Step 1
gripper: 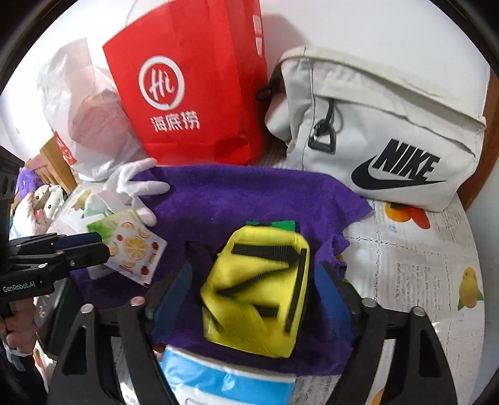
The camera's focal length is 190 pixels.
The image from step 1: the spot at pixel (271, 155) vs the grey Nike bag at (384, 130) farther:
the spot at pixel (271, 155)
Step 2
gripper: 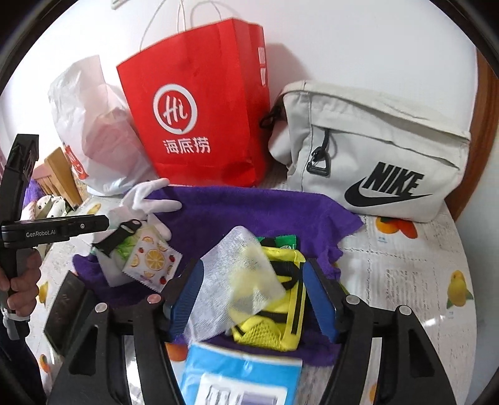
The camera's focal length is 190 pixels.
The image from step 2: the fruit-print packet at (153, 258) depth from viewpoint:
21.0 cm
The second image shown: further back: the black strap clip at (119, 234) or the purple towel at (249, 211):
the purple towel
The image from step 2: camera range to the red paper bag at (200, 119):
24.7 cm
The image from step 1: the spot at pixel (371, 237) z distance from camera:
19.9 cm
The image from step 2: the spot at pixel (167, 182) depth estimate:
30.0 cm
